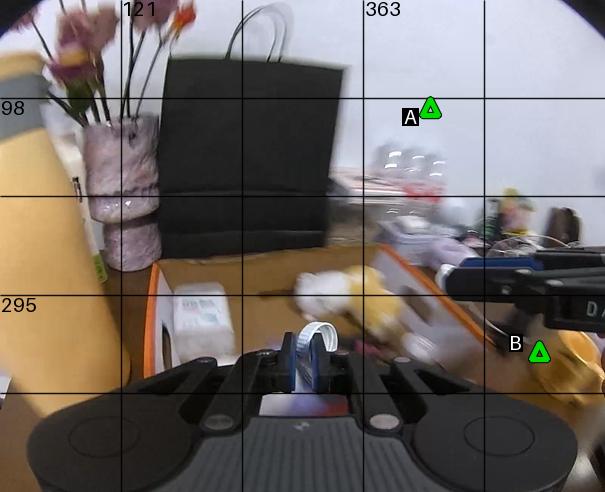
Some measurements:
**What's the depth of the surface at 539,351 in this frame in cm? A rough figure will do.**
34

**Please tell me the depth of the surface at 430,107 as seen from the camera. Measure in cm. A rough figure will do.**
48

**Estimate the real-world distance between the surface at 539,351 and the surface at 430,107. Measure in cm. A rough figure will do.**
52

